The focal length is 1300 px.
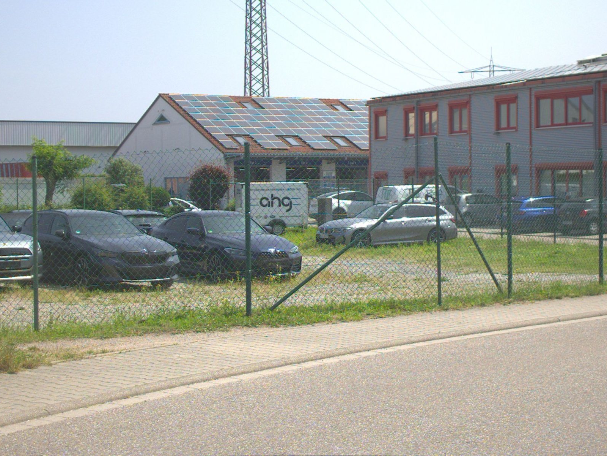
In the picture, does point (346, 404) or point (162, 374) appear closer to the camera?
point (346, 404)

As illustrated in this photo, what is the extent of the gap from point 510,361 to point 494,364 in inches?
15.7

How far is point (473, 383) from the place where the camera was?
34.7 feet

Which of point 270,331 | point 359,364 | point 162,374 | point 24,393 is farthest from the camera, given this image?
point 270,331

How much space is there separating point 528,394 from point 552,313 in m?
5.90

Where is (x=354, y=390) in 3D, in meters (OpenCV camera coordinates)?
(0.40, 1.25, 10.10)

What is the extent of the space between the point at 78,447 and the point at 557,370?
5.08 meters

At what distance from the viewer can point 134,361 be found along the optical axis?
11169mm

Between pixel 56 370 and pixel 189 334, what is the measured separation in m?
2.68

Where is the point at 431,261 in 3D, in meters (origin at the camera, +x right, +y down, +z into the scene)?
(3.34, 0.87, 33.84)

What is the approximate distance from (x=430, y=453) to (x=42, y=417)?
2.59 metres

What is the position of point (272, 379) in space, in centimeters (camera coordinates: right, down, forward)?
(-25, 123, 1062)

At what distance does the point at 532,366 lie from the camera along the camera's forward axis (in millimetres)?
11533

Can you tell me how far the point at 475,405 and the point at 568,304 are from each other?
302 inches

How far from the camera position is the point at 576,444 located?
8225 millimetres

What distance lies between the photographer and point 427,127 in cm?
6738

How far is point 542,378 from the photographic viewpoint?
10.8 m

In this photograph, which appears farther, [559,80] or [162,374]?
[559,80]

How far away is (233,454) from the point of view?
7.67m

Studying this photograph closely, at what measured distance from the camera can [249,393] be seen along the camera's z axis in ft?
32.7

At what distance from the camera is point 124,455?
7.63 m

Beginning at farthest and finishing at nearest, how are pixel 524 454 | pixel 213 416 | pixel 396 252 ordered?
pixel 396 252 > pixel 213 416 > pixel 524 454

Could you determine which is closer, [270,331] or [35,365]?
[35,365]
